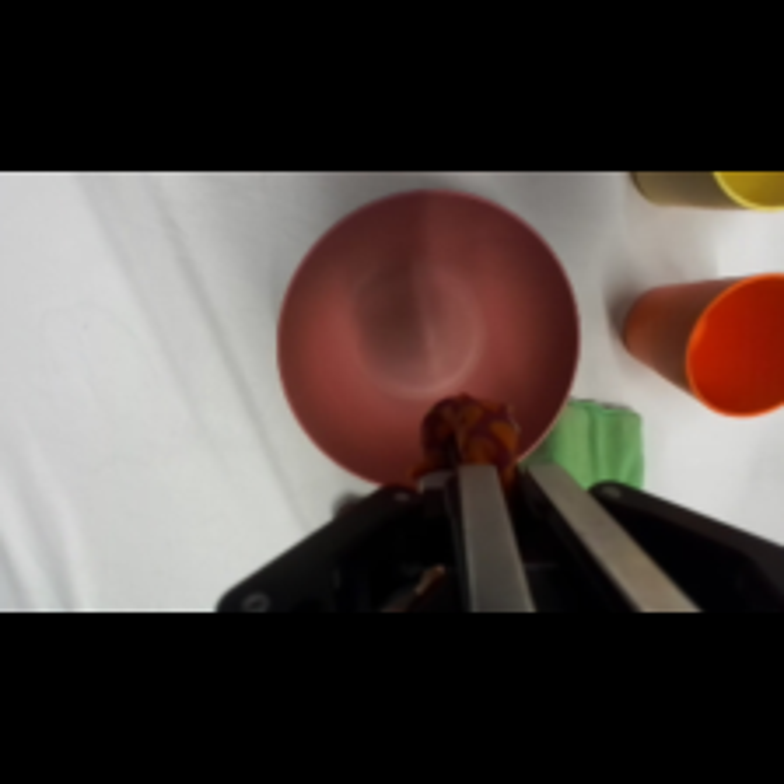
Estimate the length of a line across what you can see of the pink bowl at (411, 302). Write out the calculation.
Real size ≈ 17.2 cm
Edges: (281, 337), (575, 337)
Size in the image = 575 - 281 = 294 px
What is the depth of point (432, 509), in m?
0.110
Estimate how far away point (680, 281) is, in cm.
29.8
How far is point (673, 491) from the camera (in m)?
0.345
